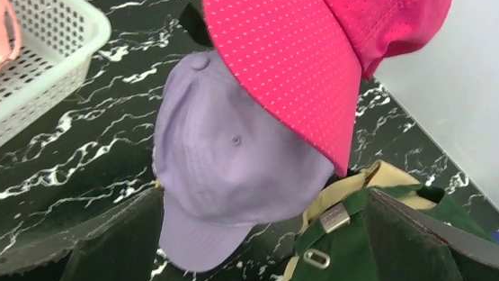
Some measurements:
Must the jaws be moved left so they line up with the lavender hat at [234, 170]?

yes

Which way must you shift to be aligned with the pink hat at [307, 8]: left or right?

right

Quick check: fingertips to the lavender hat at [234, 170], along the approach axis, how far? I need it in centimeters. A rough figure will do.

8 cm

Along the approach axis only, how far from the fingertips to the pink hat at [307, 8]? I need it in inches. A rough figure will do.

3 in

